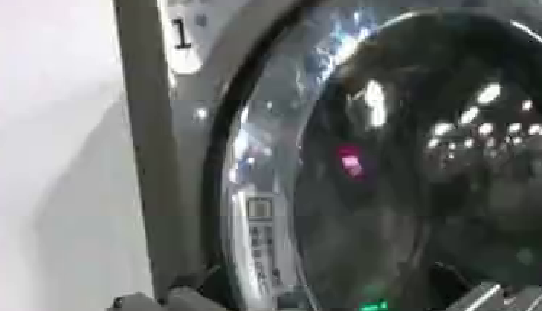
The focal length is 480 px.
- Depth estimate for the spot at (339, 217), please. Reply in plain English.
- The camera sees the spot at (339, 217) at a depth of 52.5cm.
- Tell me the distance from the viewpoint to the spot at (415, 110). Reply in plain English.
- The spot at (415, 110) is at a depth of 55.6cm.
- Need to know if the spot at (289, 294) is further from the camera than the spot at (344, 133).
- no
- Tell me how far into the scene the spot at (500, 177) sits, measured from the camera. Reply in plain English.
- The camera depth at the spot at (500, 177) is 56.5cm.
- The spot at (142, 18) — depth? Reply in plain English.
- The depth of the spot at (142, 18) is 50.0cm.
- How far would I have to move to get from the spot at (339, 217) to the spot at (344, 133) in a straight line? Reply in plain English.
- The segment joining the spot at (339, 217) and the spot at (344, 133) has a length of 9.4cm.
